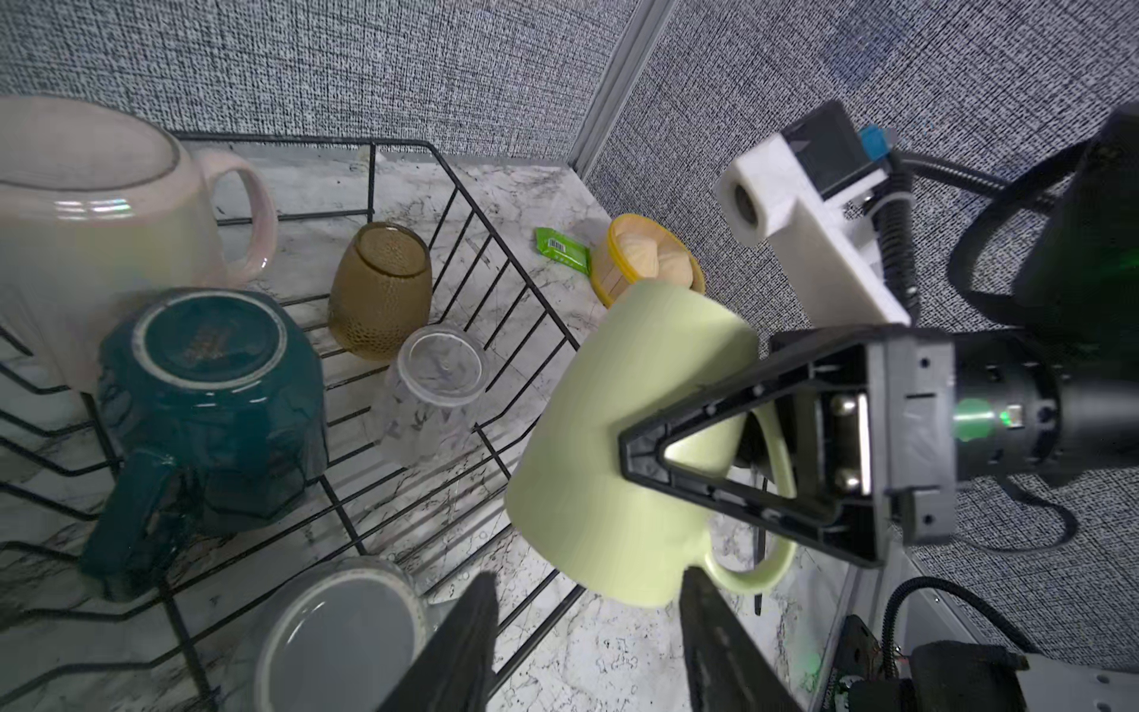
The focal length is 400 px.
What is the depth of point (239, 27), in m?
0.35
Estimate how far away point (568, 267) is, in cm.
52.5
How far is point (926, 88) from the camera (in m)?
0.43
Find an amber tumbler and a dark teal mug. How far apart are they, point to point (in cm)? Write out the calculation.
Amber tumbler: pixel (381, 285), depth ~ 26.7 cm
Dark teal mug: pixel (211, 381), depth ~ 15.0 cm
Difference in the image plane ~ 5.5 cm
Depth difference = 26.7 - 15.0 = 11.7 cm
Total distance = sqrt(difference in the image plane**2 + depth difference**2) = sqrt(5.5**2 + 11.7**2) = 12.9 cm
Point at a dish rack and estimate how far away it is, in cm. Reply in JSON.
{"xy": [488, 455], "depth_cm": 33.3}
